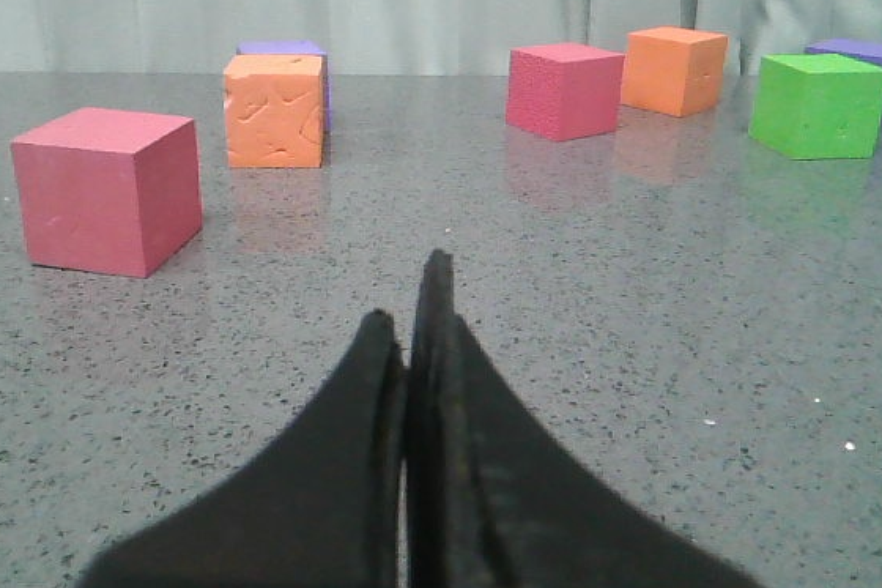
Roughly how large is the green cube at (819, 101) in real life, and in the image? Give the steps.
Actual size ≈ 7.8 cm
Endpoints: (807, 159), (829, 54)
Apparent size = √((829 − 807)² + (159 − 54)²) = 107 px
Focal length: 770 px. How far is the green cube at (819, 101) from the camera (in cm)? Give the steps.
Distance from the camera = focal length × actual size ÷ apparent size = 770 × 7.8 ÷ 107 = 56.1 cm
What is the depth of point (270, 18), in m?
0.76
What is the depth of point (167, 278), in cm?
35.7
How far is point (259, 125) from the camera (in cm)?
49.3
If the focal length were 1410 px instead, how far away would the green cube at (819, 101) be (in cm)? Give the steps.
Distance from the camera = focal length × actual size ÷ apparent size = 1410 × 7.8 ÷ 107 = 102.8 cm
